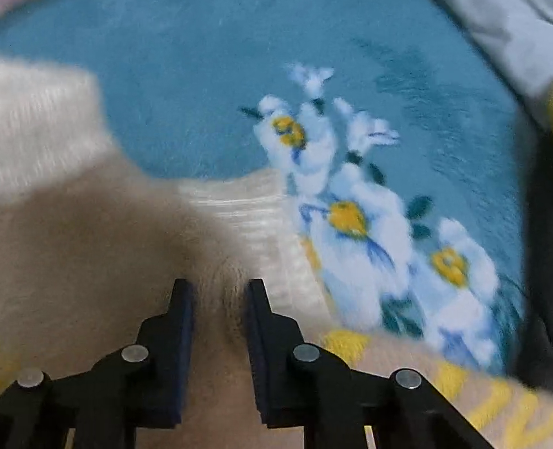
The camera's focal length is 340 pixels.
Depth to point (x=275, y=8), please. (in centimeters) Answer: Depth: 26.1 centimeters.
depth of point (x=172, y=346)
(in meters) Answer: I'd estimate 0.083 meters.
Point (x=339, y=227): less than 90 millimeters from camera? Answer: no
